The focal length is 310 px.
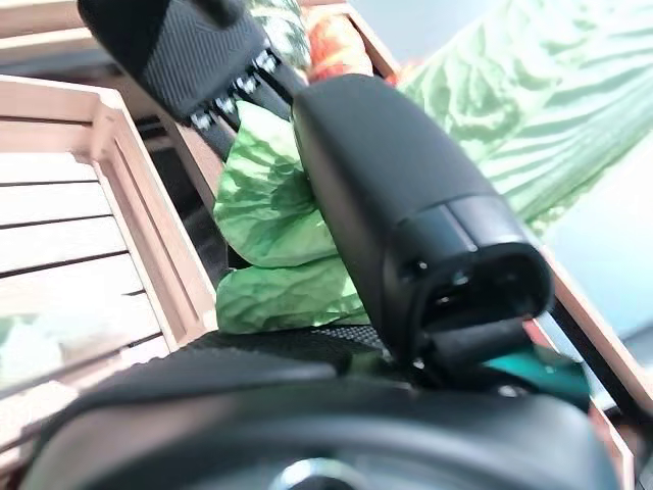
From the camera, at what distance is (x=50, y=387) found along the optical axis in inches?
14.17

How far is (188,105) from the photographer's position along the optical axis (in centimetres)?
20.9

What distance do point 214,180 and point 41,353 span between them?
295 mm

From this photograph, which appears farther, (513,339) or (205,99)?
(205,99)

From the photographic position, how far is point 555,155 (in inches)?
3.76

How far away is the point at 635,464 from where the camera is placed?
1.410 feet

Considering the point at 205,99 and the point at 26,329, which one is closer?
the point at 205,99

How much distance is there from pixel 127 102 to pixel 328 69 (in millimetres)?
355

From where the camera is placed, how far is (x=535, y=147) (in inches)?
3.73

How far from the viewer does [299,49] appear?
0.392 metres

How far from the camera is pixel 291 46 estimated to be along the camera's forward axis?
38.0cm

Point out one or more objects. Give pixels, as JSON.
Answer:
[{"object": "green leaves", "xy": [275, 224]}]

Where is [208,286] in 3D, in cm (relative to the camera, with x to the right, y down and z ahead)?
(-15.1, 6.3, 41.2)

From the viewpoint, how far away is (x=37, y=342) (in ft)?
1.231

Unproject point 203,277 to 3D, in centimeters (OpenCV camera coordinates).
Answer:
(-16.0, 5.2, 41.8)

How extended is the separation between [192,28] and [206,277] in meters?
0.298

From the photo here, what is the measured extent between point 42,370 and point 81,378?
42 millimetres
